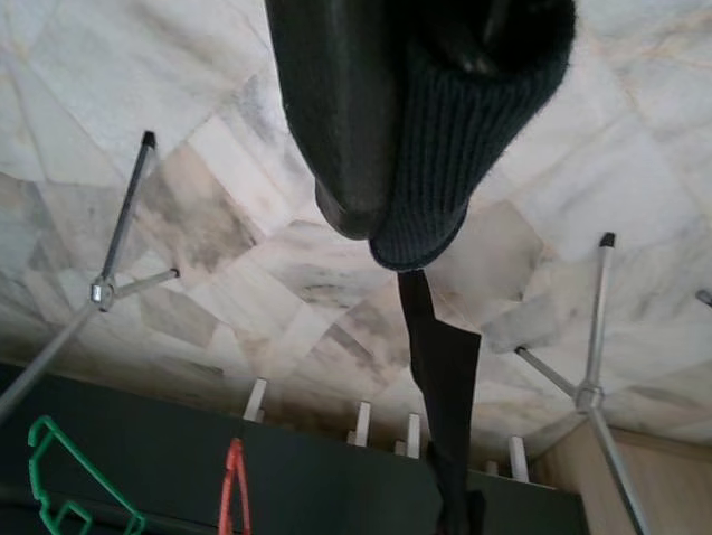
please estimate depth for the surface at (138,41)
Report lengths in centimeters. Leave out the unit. 83.0
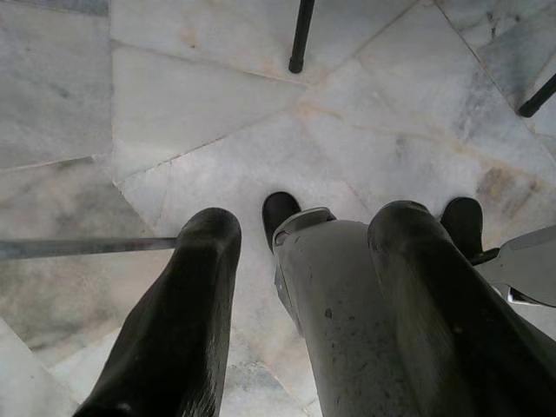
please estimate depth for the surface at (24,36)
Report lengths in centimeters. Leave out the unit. 55.1
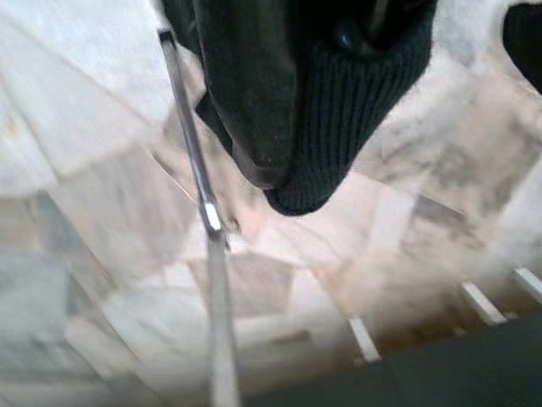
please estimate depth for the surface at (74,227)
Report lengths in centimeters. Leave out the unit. 78.6
